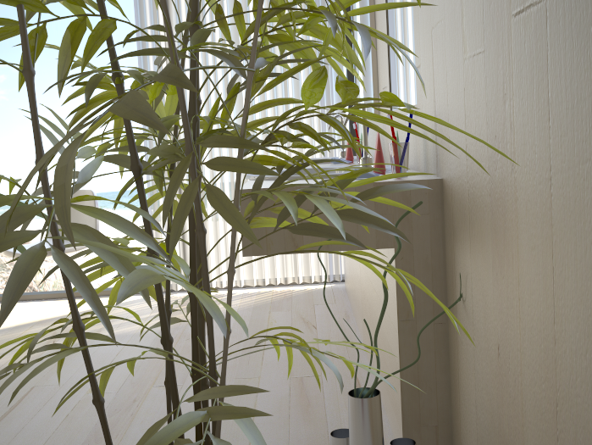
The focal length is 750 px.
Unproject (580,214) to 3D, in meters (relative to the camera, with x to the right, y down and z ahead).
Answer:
(0.38, -0.01, 0.99)

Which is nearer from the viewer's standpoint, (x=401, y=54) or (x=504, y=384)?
(x=504, y=384)

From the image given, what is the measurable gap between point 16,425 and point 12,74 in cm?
1272

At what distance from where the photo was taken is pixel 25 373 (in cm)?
312

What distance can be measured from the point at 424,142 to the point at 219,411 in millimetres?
1585

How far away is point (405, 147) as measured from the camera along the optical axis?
2044 millimetres

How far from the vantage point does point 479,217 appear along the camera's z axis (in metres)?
1.56

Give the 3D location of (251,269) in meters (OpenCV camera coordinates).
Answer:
(-0.27, 0.28, 4.48)

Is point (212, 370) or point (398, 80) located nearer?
point (212, 370)

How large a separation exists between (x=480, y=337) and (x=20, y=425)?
1655 mm

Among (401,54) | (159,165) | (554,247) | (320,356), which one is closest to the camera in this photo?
(159,165)

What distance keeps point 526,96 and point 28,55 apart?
78cm

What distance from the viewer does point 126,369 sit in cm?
309

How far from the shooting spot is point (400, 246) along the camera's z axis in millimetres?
1685

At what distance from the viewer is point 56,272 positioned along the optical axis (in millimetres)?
14585

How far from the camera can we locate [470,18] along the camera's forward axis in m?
1.54

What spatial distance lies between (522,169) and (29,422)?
6.49 feet

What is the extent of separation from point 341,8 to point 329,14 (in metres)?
0.05

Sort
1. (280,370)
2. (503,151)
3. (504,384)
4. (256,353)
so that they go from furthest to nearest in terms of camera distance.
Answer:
(256,353) > (280,370) > (504,384) > (503,151)

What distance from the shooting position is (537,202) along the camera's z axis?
1.17m

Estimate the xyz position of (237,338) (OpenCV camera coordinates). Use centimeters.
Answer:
(-27, 53, 346)

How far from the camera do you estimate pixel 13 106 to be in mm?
14060
